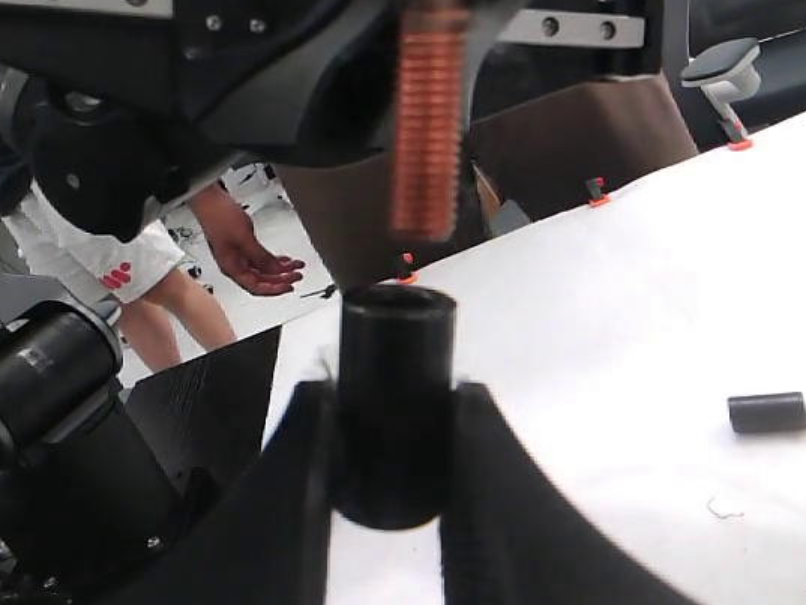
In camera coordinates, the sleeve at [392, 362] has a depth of 10.7cm.
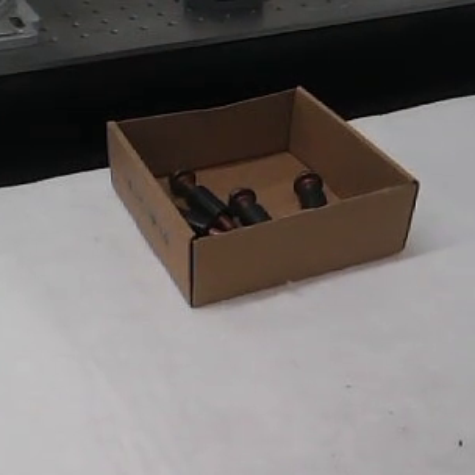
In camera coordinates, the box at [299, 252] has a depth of 45.7cm.
